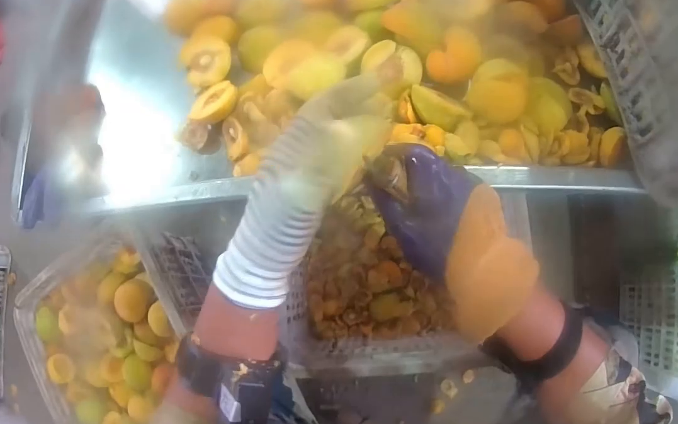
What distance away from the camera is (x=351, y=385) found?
0.725m

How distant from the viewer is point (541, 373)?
248mm

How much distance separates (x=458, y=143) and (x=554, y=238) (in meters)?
0.612

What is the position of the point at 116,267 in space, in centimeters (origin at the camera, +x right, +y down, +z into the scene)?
(-37.5, 8.6, 57.1)

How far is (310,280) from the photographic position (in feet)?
2.325

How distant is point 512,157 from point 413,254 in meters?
0.157

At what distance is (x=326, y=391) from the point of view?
0.714 m

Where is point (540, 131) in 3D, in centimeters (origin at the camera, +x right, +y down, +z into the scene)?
(20.1, -8.5, 34.5)

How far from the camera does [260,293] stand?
0.240 metres

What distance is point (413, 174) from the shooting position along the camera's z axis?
0.259m

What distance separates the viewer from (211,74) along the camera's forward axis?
0.396 metres

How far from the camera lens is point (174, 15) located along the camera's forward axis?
41.0cm

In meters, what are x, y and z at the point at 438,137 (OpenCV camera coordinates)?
(0.088, -0.067, 0.331)

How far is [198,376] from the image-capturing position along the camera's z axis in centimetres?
24.1
